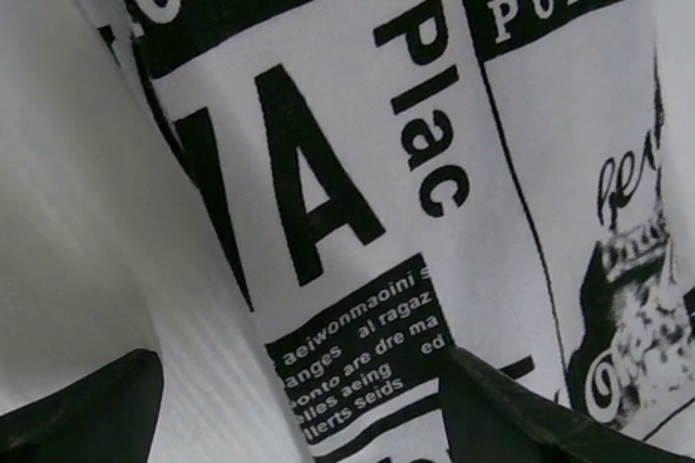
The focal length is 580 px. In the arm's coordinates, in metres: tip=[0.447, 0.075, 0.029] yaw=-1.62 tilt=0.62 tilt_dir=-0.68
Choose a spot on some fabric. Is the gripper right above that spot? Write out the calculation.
Fabric: pixel (435, 227)
Going straight down, the gripper lands at: (283, 342)
Gap right in the picture ≈ 0.044 m
Gap up in the picture ≈ 0.028 m
Picture right, in the arm's axes = (cos(yaw), sin(yaw)) = (cos(-1.62), sin(-1.62)) = (-0.049, -0.999)
Picture up, in the arm's axes = (-sin(yaw), cos(yaw)) = (0.999, -0.049)
Move = gap right · picture right + gap up · picture up = 0.044 · (-0.049, -0.999) + 0.028 · (0.999, -0.049) = (0.026, -0.045) m
New position = tip + move = (0.447, 0.075) + (0.026, -0.045) = (0.473, 0.030) m
Length of the move = √(0.026² + (-0.045)²) = 0.052 m
Lined up (within 0.02 m)? 0.052 ≥ 0.02, so no
